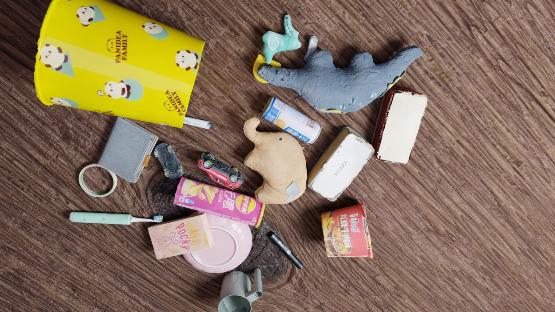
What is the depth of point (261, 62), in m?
0.864
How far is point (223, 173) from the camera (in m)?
0.920
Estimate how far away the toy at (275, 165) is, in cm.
92.4
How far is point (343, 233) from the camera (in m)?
0.924
